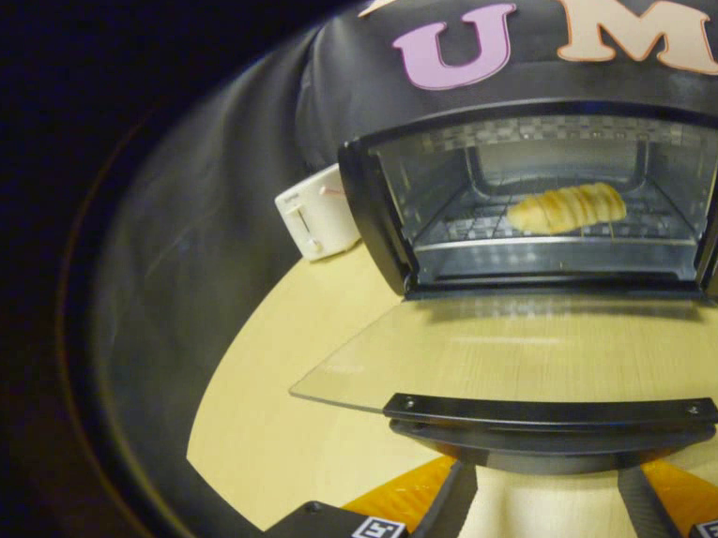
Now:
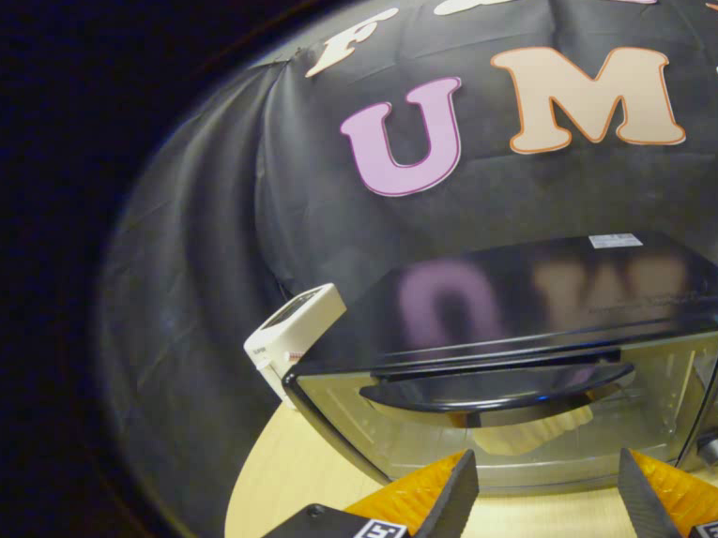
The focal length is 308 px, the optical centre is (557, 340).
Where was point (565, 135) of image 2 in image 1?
[609, 51]
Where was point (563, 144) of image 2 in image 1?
[607, 58]
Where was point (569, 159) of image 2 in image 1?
[611, 70]
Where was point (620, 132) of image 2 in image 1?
[661, 57]
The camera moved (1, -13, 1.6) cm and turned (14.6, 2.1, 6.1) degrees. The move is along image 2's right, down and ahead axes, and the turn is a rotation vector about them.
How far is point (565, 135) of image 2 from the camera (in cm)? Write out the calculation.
Same point in image 1: (609, 51)
Lens distortion: too large to triangulate
Estimated depth ≈ 46.6 cm
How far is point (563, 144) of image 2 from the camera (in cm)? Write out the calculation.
Same point in image 1: (607, 58)
Lens distortion: too large to triangulate
Estimated depth ≈ 48.0 cm
